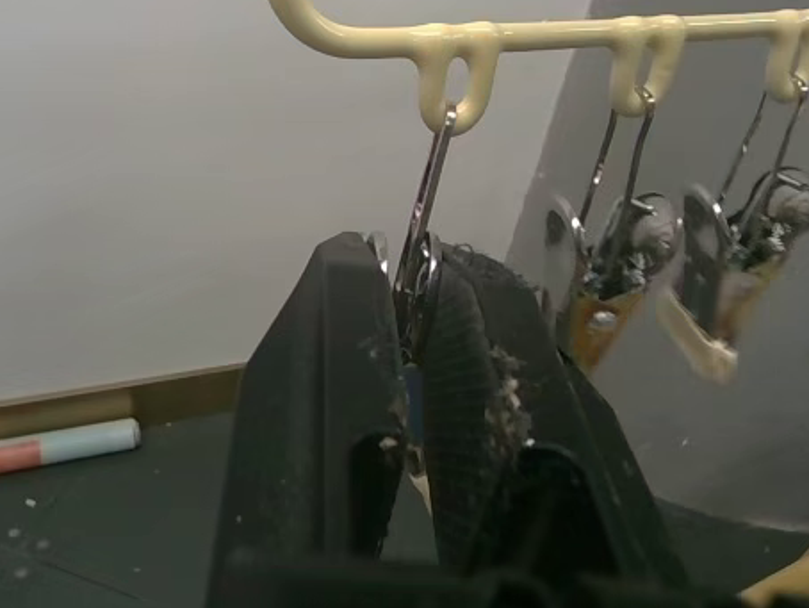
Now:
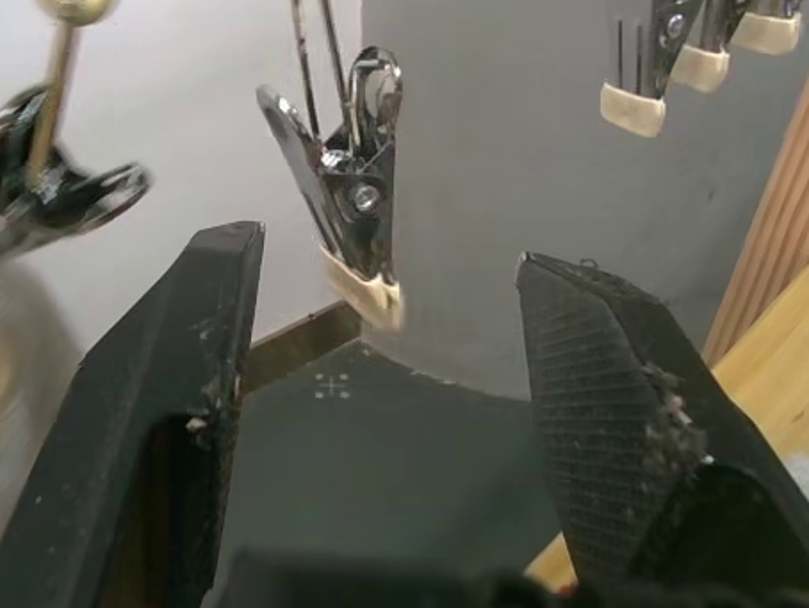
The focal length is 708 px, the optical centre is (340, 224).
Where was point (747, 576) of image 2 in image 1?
on the gripper
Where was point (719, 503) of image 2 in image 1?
on the gripper
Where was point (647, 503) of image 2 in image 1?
on the gripper
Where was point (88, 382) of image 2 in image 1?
on the gripper
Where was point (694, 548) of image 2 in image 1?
on the gripper
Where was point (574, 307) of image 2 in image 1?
on the gripper
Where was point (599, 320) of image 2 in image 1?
on the gripper
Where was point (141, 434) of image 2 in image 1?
on the gripper
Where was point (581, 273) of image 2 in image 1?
on the gripper
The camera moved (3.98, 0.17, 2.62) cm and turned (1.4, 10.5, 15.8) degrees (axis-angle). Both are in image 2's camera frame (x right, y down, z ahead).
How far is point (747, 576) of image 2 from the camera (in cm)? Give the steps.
In image 1: it moves with the camera, so can't triangulate
Depth by eye: about 6.2 cm
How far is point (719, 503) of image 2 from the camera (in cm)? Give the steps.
In image 1: it moves with the camera, so can't triangulate
Depth by eye: about 6.3 cm
